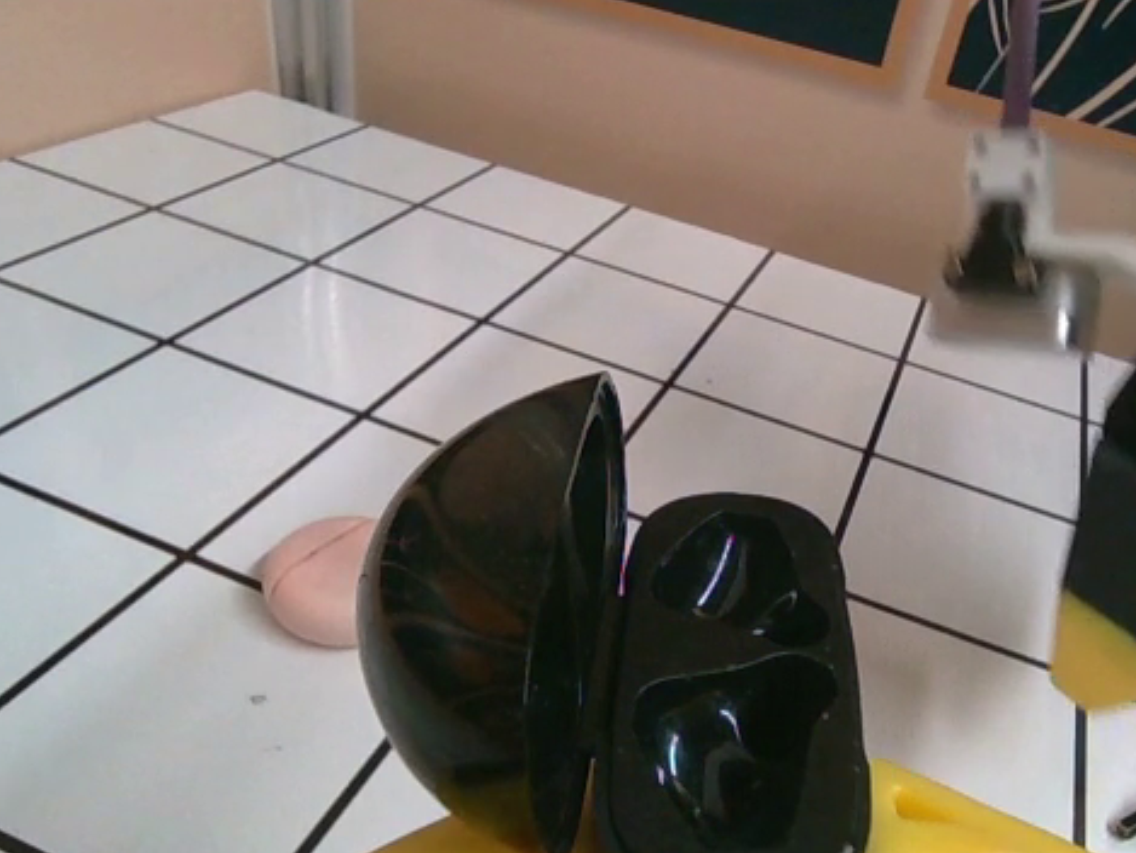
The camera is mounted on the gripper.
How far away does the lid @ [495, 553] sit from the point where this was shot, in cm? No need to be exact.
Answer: 7 cm from the camera.
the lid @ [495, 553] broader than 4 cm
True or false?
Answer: False.
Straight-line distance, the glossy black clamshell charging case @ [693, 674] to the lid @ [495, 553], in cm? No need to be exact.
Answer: Approximately 2 cm.
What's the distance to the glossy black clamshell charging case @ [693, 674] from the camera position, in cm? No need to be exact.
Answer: Estimated at 7 cm.
